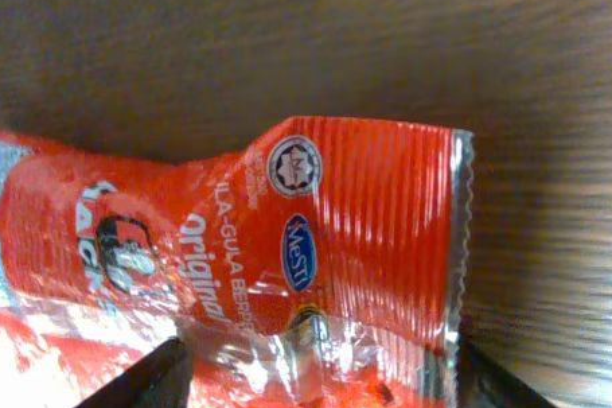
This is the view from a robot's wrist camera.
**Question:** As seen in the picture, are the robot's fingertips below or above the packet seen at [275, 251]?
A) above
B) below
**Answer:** B

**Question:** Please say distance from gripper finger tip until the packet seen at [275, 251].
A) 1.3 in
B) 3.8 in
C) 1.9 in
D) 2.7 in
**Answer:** A

